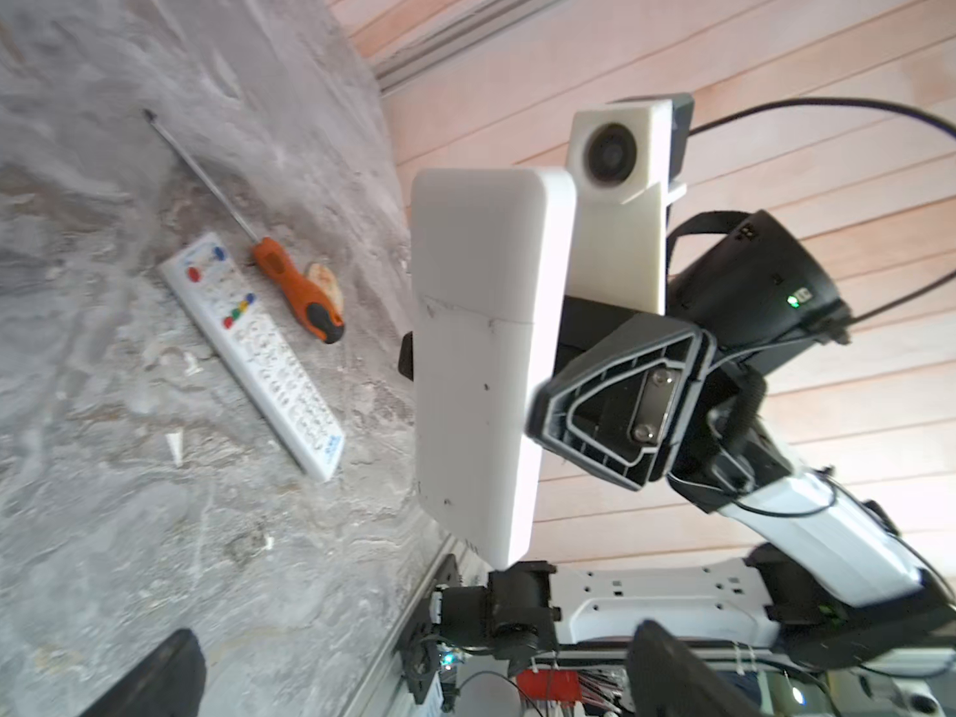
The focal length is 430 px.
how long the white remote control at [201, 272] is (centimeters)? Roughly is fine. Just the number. 18
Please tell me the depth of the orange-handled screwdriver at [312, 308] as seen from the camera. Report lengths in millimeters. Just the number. 369
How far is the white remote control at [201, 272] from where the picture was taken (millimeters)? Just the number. 268
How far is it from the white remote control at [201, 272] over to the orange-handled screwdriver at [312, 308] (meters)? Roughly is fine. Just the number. 0.11
